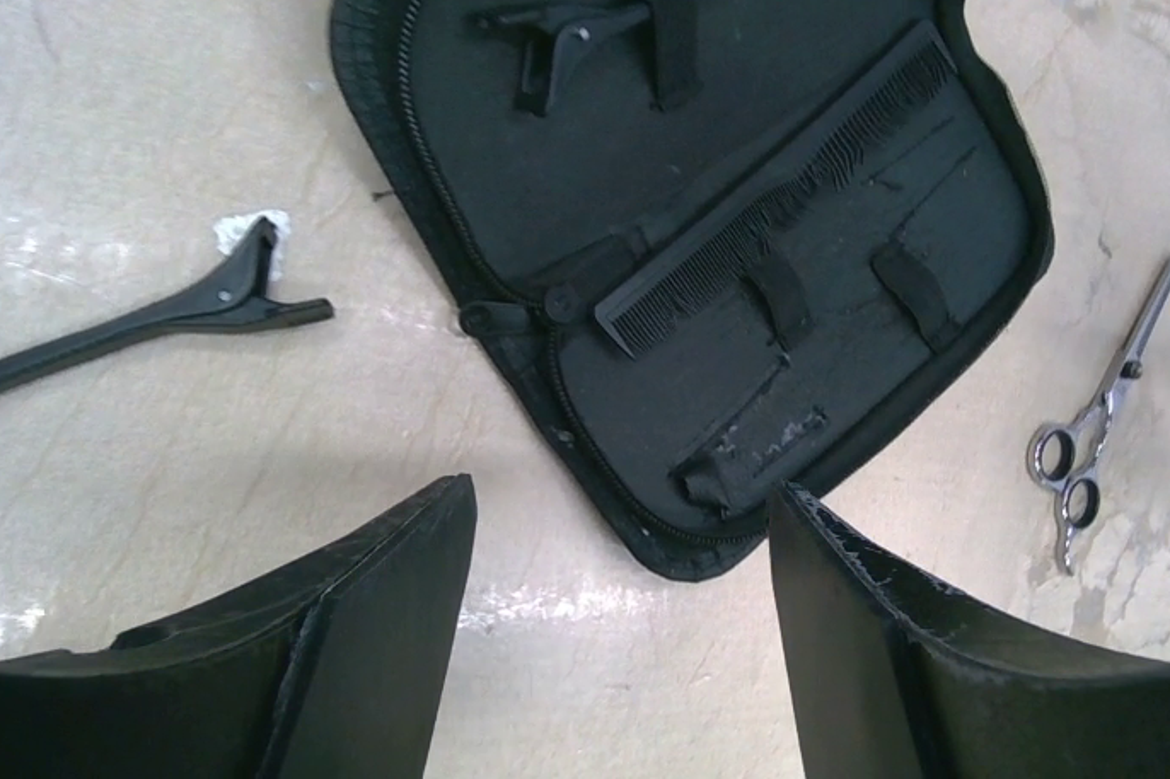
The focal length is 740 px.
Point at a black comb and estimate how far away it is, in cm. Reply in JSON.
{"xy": [669, 292], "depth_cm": 21.8}
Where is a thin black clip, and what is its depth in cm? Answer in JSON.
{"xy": [222, 305], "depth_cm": 16.2}
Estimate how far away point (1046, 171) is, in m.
0.311
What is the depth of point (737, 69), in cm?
22.3
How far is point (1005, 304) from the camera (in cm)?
27.7
